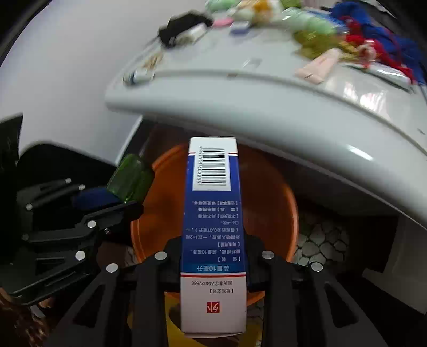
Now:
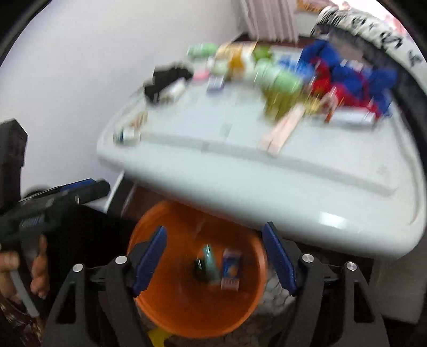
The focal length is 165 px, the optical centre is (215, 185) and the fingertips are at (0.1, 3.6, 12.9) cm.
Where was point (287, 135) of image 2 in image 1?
[327, 70]
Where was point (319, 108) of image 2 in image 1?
[356, 56]
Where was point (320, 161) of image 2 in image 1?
[363, 103]
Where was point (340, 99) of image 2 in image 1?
[377, 52]
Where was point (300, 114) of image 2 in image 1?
[337, 55]
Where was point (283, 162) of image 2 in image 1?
[324, 96]
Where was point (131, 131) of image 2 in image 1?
[143, 71]
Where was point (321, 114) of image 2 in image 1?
[358, 63]
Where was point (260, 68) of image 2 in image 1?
[290, 12]
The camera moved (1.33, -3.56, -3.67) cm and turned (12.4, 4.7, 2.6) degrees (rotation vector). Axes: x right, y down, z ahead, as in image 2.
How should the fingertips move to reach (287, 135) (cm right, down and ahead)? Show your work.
Match in image 1: (327, 70)
Lens distortion: too large to triangulate
Estimated depth ≈ 18.6 cm
Right of the camera ≈ 9.1 cm
Down from the camera ≈ -6.3 cm
Offset = (right, down, depth) - fingertips = (9.1, -6.3, 18.6) - (0.1, 3.6, 12.9) = (9.0, -9.9, 5.7) cm
Between the fingers? no
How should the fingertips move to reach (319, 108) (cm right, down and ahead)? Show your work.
Match in image 1: (356, 56)
Lens distortion: too large to triangulate
Estimated depth ≈ 17.8 cm
Right of the camera ≈ 14.7 cm
Down from the camera ≈ -10.8 cm
Offset = (right, down, depth) - fingertips = (14.7, -10.8, 17.8) - (0.1, 3.6, 12.9) = (14.6, -14.4, 4.9) cm
Between the fingers? no
